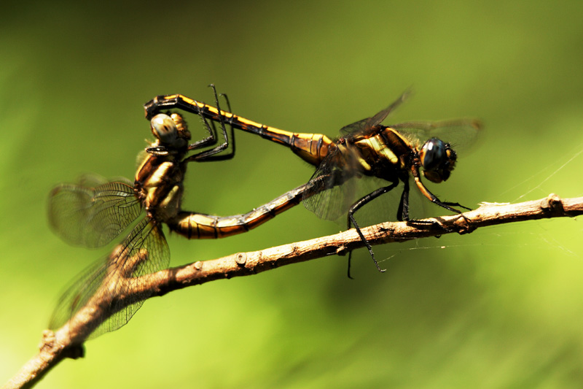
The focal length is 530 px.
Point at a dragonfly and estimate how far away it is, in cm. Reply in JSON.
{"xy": [357, 158], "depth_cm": 7.3}
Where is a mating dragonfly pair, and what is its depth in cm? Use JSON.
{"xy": [165, 193], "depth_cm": 7.6}
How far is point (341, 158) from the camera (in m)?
0.07
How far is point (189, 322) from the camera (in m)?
0.07
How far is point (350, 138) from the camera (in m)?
0.07
